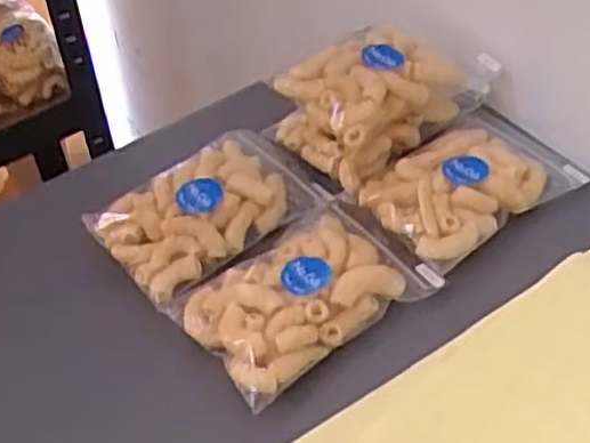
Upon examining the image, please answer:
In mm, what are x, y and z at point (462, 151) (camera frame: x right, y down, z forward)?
(113, -47, 557)

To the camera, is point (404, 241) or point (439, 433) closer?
point (439, 433)

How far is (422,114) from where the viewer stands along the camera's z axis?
0.59m

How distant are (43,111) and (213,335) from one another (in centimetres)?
64.4

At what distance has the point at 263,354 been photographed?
461 millimetres

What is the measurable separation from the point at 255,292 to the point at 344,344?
0.06 m

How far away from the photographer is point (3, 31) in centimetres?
102.6

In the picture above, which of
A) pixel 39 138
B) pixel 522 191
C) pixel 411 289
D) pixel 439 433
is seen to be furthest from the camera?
pixel 39 138

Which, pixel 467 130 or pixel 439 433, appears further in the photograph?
pixel 467 130

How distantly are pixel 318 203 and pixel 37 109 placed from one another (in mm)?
586

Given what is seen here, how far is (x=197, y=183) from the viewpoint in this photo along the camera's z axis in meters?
0.54

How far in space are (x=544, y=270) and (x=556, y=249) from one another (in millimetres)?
18

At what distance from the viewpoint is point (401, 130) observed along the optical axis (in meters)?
0.59

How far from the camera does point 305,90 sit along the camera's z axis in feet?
1.86

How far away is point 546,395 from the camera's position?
45.5 cm

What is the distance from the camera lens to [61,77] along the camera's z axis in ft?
3.29

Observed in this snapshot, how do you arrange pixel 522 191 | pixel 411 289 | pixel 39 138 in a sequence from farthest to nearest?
1. pixel 39 138
2. pixel 522 191
3. pixel 411 289

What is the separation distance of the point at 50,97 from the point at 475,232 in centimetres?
66.5

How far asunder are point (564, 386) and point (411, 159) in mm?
184

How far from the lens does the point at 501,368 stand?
467 millimetres

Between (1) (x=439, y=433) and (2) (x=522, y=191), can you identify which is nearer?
(1) (x=439, y=433)

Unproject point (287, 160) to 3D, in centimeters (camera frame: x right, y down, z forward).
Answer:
(-0.6, -4.3, 58.6)

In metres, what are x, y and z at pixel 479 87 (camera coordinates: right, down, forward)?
(0.137, -0.100, 0.613)
